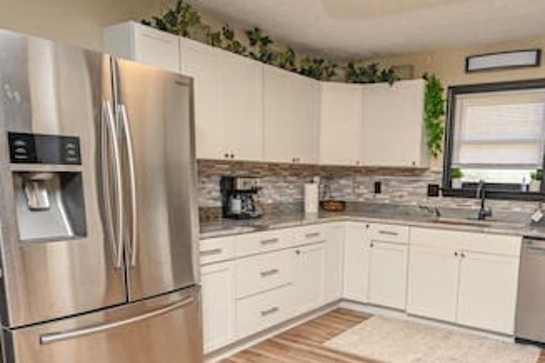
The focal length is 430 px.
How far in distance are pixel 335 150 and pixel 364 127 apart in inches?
14.3

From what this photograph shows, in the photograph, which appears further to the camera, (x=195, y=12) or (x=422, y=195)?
(x=422, y=195)

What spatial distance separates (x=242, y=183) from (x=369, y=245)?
127cm

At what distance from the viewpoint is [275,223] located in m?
3.39

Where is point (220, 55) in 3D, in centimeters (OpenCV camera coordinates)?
(-32, -87, 341)

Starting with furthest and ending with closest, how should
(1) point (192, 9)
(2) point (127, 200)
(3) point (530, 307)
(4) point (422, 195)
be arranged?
(4) point (422, 195) > (1) point (192, 9) > (3) point (530, 307) > (2) point (127, 200)

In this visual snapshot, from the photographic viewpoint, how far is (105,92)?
216 cm

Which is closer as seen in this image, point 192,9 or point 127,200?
point 127,200

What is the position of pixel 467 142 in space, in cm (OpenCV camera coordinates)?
(189, -37, 401)

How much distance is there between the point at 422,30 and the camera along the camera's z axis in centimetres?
363

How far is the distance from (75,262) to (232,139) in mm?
1731

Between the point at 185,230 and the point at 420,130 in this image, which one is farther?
the point at 420,130

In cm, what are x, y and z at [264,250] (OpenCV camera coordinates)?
(-4, 53, 327)

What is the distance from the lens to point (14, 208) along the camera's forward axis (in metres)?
1.91

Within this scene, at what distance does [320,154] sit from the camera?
4.39 metres

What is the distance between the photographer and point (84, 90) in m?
2.09

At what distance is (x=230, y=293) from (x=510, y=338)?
2226 millimetres

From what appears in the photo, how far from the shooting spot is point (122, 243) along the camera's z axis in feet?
7.08

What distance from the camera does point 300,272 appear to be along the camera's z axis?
3.61 m

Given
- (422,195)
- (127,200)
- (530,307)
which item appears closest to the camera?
(127,200)

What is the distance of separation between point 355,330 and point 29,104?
273cm

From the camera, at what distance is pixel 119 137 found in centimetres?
218

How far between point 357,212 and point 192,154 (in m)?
2.52
